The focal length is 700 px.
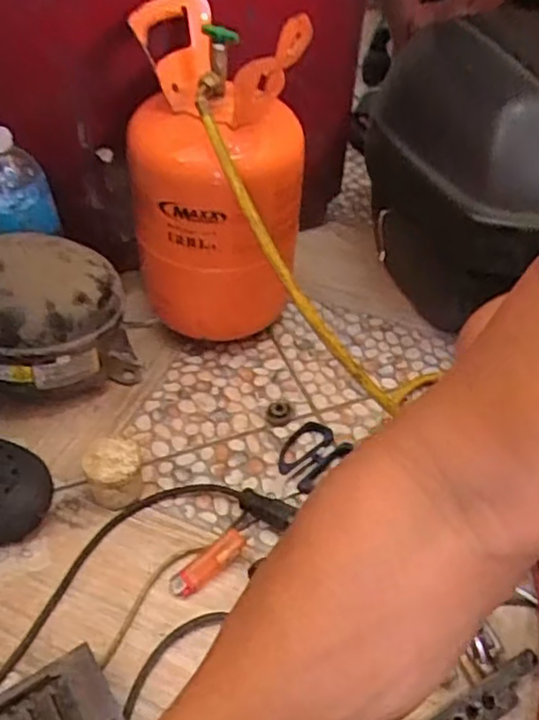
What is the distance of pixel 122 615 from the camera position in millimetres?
623

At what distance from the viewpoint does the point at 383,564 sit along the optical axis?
1.004ft

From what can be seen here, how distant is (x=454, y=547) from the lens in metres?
0.306

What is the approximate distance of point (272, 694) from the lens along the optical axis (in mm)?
307

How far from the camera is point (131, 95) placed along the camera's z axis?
825mm

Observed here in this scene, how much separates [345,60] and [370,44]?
23.87 inches

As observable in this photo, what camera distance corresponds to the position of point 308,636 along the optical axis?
30.6 centimetres

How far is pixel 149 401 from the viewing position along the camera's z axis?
0.803 m

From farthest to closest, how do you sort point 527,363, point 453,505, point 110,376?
point 110,376
point 453,505
point 527,363

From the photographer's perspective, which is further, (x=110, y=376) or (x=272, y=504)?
(x=110, y=376)

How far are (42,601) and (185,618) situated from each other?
5.23 inches

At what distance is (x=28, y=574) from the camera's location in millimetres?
648

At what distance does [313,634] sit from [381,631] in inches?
1.19

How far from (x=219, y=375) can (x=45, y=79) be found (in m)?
0.376

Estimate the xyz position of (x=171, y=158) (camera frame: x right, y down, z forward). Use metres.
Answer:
(-0.095, -0.196, 0.684)

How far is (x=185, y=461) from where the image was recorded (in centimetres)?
74.2

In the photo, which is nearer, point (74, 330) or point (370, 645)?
point (370, 645)

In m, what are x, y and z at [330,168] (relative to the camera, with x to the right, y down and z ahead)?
(0.084, -0.262, 0.963)

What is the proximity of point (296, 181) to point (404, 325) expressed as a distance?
0.263 meters

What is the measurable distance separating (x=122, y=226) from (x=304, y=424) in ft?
1.134

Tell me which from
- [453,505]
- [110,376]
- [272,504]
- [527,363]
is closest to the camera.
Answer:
[527,363]

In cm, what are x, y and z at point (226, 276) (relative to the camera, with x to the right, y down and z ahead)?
(-4.7, -9.1, 76.2)

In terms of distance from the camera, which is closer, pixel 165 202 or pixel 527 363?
pixel 527 363
